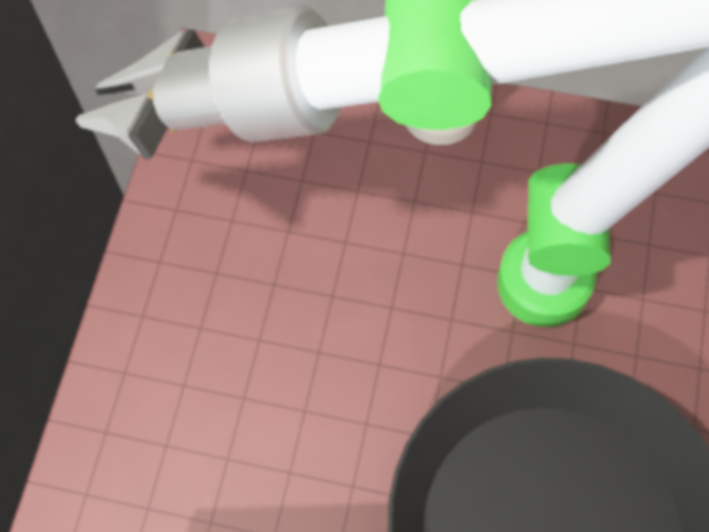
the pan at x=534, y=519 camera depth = 76.3 cm.
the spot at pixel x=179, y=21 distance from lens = 209.5 cm.
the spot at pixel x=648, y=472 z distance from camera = 77.5 cm.
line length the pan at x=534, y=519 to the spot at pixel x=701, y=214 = 29.1 cm.
